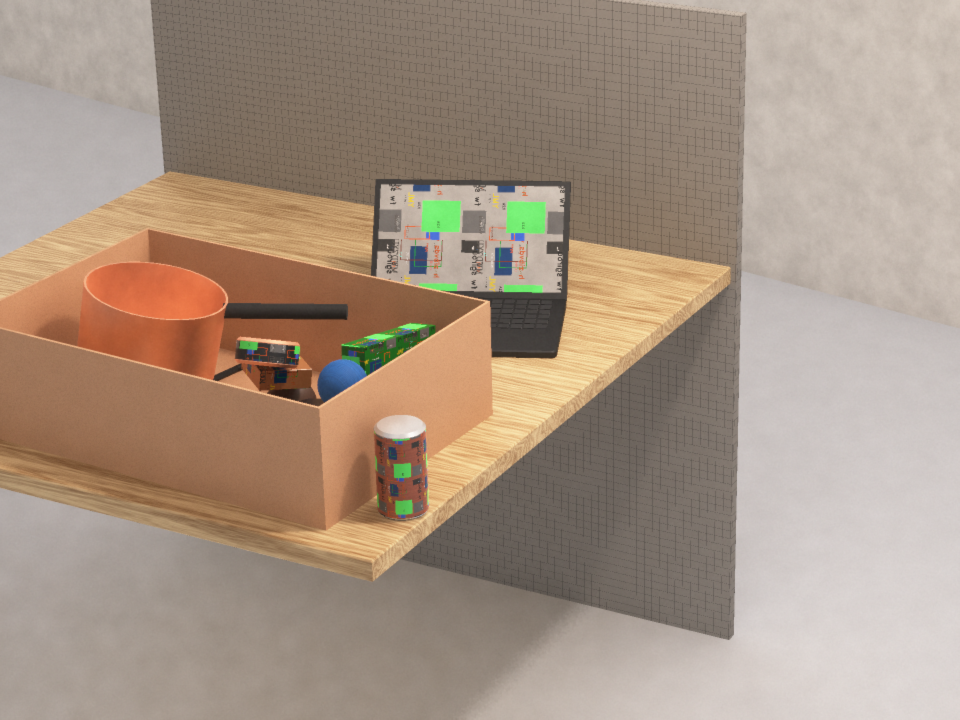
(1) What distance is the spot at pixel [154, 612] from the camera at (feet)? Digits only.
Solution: 14.0
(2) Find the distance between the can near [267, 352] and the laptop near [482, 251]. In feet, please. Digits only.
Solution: 2.1
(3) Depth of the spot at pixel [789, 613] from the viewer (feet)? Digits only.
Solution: 13.8
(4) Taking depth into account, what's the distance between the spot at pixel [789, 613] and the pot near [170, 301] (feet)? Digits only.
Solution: 4.4
